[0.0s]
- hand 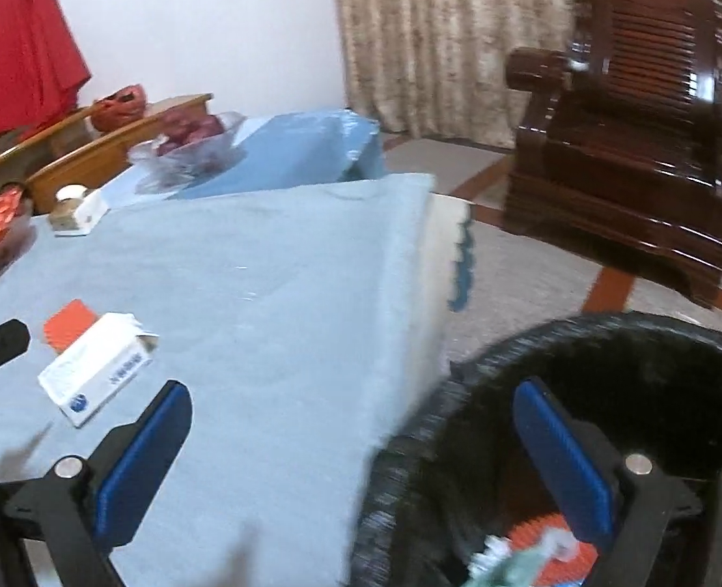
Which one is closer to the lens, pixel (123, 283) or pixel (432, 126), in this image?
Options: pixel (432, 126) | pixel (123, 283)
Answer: pixel (123, 283)
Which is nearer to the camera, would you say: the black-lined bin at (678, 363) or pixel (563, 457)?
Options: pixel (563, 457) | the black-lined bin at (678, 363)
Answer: pixel (563, 457)
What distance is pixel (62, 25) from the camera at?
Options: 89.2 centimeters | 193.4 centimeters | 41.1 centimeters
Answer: 89.2 centimeters
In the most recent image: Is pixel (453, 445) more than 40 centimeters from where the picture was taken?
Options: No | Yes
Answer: No
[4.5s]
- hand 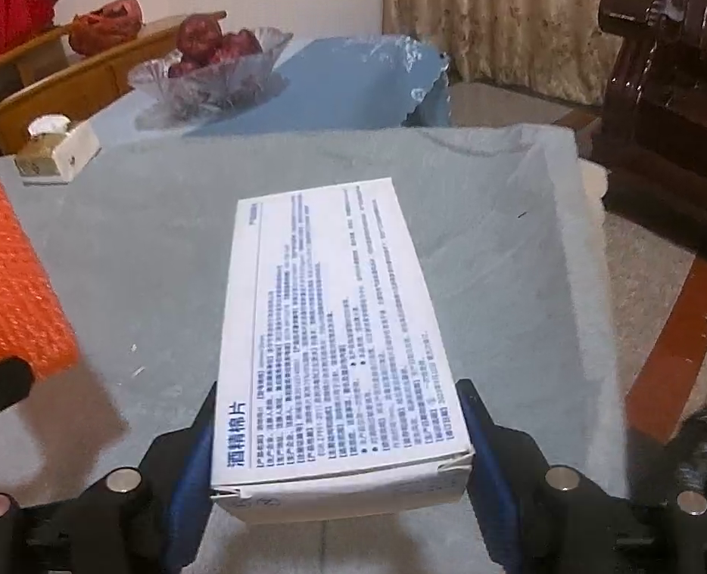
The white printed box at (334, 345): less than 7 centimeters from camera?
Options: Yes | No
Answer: No
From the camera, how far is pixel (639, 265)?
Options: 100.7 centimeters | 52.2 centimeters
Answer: 100.7 centimeters
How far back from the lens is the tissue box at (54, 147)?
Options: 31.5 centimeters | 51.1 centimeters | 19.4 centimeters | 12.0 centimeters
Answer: 51.1 centimeters
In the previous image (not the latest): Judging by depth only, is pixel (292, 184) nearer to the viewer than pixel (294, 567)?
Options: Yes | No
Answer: No
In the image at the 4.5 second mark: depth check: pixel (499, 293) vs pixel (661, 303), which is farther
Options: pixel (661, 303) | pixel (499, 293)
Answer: pixel (661, 303)
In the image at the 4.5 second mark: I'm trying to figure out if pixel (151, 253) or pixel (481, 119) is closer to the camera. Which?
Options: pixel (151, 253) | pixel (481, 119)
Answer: pixel (151, 253)
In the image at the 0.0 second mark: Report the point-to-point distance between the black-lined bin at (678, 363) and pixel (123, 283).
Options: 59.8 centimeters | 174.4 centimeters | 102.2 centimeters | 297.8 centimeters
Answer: 59.8 centimeters
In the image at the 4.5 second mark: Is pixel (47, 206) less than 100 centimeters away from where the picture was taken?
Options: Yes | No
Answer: Yes
